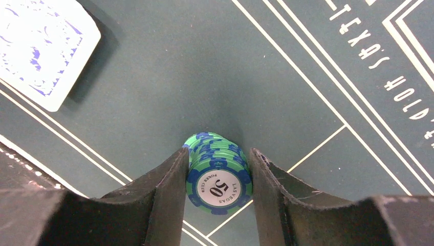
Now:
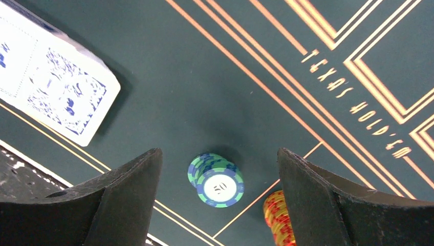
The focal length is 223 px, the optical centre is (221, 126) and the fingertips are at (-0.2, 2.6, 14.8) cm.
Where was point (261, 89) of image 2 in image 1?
[276, 53]
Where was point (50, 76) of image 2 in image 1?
[9, 15]
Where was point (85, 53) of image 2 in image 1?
out of view
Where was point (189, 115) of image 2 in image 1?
[185, 81]
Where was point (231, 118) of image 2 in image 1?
[237, 88]
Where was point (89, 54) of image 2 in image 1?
out of view
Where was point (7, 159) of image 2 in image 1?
out of view
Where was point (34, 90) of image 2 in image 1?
out of view
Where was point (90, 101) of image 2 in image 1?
[62, 52]
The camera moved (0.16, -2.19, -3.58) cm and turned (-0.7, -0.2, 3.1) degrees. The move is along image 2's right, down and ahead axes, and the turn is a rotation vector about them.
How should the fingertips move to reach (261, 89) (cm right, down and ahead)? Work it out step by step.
Same point in image 1: (276, 53)
Lens distortion: small
With the camera's turn undone = (276, 53) rotated by (0.7, 0.2, -3.1) degrees = (273, 47)
Disparity in y = 47 - 89 = -42 px
Pixels from centre = 47 - 126 = -79 px
Depth = (focal length × move down - pixels from centre × move ahead) / disparity = (223 × (-2.19) - (-79) × (-3.58)) / (-42) = (-488.37 - 282.82) / (-42) = -771.19 / (-42) = 18.4 cm
Right of the camera = (x - centre x) × depth / focal length = (261 - 221) × 18.4 / 223 = 3.3 cm
Down from the camera = (y - centre y) × depth / focal length = (89 - 126) × 18.4 / 223 = -3.1 cm
Offset = (right, down, depth) - fingertips = (3.3, -3.1, 18.4) - (-0.2, 2.6, 14.8) = (3.5, -5.7, 3.6) cm
If I closed now, would that point be between the fingertips? no
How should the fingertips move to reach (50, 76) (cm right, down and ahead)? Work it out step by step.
Same point in image 1: (9, 15)
Lens distortion: small
With the camera's turn undone = (9, 15) rotated by (0.7, 0.2, -3.1) degrees = (3, 24)
Disparity in y = 24 - 76 = -52 px
Pixels from centre = 24 - 126 = -102 px
Depth = (focal length × move down - pixels from centre × move ahead) / disparity = (223 × (-2.19) - (-102) × (-3.58)) / (-52) = (-488.37 - 365.16) / (-52) = -853.53 / (-52) = 16.4 cm
Right of the camera ≈ -12.8 cm
Down from the camera ≈ -3.7 cm
Offset = (right, down, depth) - fingertips = (-12.8, -3.7, 16.4) - (-0.2, 2.6, 14.8) = (-12.6, -6.3, 1.6) cm
If I closed now, would that point be between the fingertips? no
